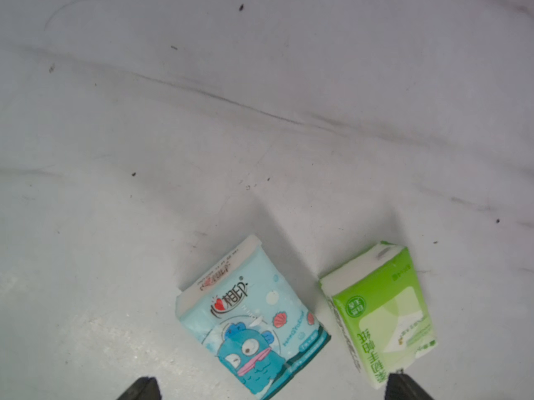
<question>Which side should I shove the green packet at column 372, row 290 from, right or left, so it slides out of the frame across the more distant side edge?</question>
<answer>right</answer>
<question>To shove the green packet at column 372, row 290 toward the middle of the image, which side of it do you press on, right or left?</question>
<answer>right</answer>
